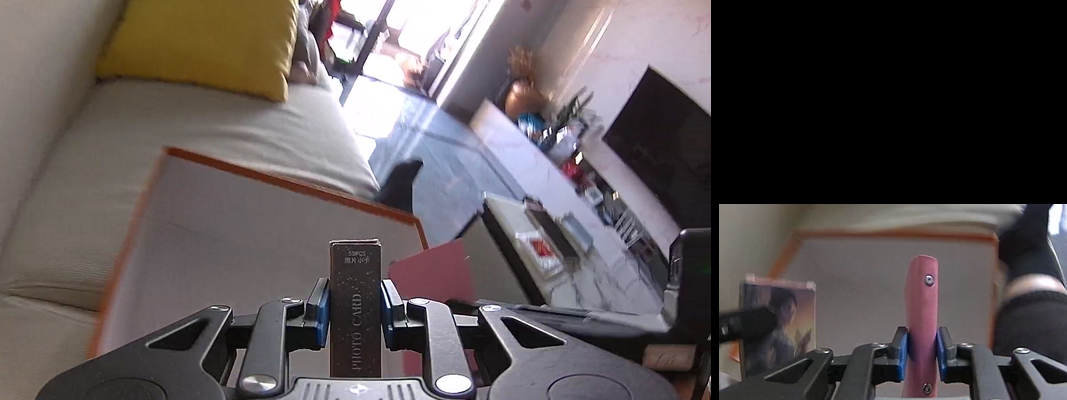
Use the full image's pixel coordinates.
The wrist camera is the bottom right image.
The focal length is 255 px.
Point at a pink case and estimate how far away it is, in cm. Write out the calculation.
Location: (922, 315)
Edge pixels: (906, 326), (937, 327)
Size in the image = sqrt((937 - 906)^2 + (327 - 326)^2) = 31 px
True size: about 1.5 cm
Distance = focal length * true size / size in the image = 255 * 1.5 / 31 = 12.3 cm
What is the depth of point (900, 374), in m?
0.09
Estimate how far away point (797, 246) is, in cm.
34.9
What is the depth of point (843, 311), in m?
0.38
